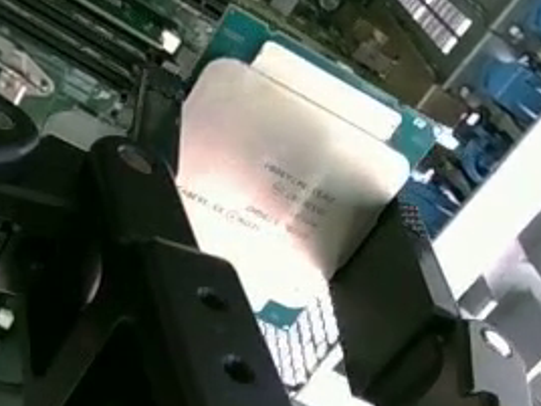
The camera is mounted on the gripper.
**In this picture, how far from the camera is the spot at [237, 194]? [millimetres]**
around 148 millimetres

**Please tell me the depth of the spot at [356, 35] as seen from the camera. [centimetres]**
around 28.2 centimetres

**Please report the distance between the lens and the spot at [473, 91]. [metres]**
around 0.231 metres

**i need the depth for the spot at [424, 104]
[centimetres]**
around 23.4 centimetres

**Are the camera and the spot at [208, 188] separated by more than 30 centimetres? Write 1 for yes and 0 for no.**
0

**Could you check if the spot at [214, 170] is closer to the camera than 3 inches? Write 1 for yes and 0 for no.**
0

